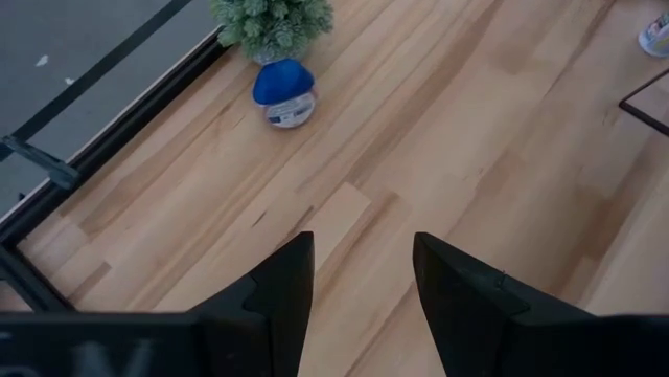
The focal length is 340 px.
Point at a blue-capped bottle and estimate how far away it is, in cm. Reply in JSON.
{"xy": [284, 95], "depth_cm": 37.0}
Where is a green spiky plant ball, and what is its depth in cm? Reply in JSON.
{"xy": [275, 26], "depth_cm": 37.2}
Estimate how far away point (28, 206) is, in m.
0.395
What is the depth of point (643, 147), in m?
0.436
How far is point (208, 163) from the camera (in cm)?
42.8
